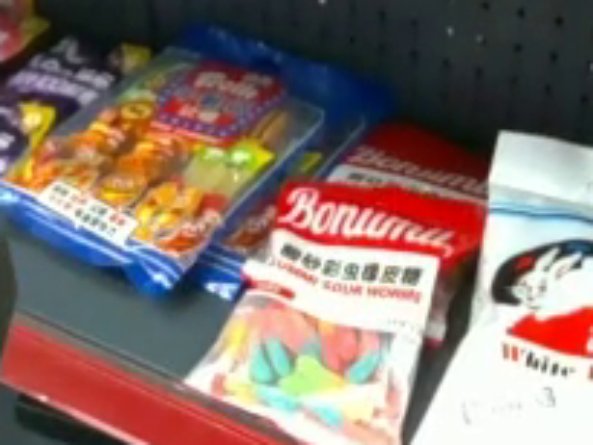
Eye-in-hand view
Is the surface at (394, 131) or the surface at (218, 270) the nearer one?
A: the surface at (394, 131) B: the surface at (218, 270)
B
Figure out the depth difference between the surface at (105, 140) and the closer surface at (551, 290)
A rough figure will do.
5 inches
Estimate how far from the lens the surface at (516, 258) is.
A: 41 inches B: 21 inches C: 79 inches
B
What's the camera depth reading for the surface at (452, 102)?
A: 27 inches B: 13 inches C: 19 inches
A
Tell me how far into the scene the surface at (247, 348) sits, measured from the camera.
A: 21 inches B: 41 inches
A
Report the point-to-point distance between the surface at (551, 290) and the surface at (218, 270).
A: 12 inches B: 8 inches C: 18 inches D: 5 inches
B
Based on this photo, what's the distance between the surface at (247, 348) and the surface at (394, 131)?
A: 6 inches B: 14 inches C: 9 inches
C
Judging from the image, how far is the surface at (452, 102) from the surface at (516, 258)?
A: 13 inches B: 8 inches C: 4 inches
B
